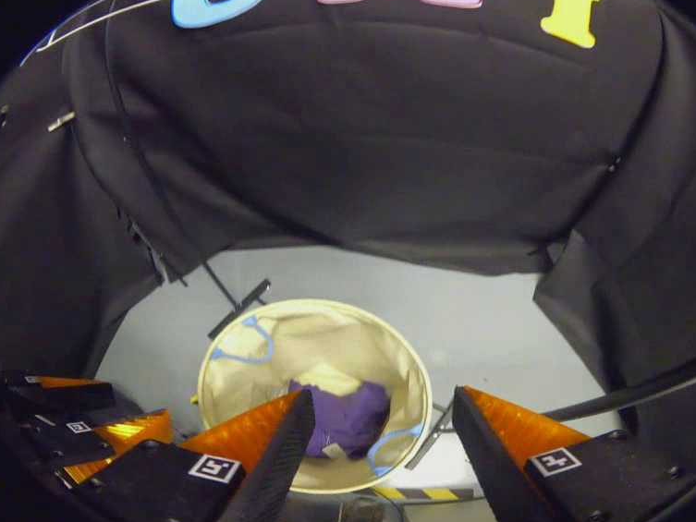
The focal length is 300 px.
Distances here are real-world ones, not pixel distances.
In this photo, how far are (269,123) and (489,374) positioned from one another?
0.976 metres

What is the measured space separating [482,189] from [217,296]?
0.975 meters

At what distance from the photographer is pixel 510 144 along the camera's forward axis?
61.5 centimetres

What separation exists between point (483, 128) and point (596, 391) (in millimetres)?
965

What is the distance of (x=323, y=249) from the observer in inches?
43.87

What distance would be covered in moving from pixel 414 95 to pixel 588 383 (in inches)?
42.04

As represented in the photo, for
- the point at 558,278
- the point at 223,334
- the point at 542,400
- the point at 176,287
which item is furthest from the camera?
the point at 176,287

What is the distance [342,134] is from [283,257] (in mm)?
607

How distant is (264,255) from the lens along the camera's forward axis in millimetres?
1130

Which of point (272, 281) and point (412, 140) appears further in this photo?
point (272, 281)

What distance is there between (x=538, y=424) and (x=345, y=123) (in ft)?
2.336

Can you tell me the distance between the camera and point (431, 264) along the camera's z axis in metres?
0.996

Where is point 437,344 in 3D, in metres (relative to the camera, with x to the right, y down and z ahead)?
(0.263, 0.282, 0.820)

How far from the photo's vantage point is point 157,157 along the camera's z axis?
741 millimetres

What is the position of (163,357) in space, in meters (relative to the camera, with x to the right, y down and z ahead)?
(-0.707, 0.399, 0.901)

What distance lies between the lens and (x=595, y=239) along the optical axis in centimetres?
71.3

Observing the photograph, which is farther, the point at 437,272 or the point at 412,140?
the point at 437,272

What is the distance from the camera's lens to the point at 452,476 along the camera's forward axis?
19.21 inches

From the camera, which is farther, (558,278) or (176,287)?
(176,287)

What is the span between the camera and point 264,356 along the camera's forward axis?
509mm

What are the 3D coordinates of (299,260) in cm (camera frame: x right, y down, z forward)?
(-18.3, -0.4, 109.4)

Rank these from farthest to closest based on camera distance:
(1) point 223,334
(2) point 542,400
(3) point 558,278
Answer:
(3) point 558,278, (2) point 542,400, (1) point 223,334

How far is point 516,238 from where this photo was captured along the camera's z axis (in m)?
0.911
